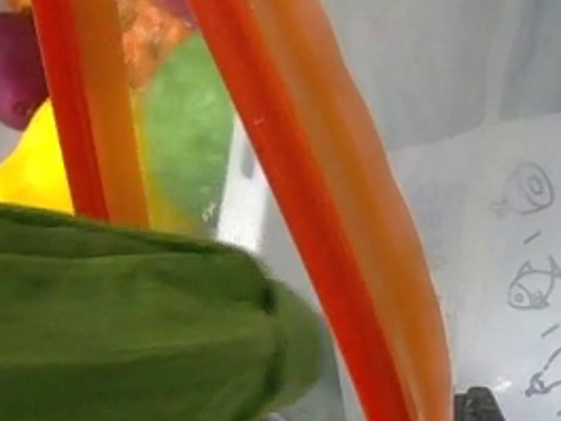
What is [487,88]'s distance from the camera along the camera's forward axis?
369mm

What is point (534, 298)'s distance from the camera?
367 mm

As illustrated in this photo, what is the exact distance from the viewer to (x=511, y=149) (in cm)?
37.4

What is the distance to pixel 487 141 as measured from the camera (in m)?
0.378

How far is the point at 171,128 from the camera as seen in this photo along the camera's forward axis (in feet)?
1.079

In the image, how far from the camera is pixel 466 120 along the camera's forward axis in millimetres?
376

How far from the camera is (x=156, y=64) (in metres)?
0.343
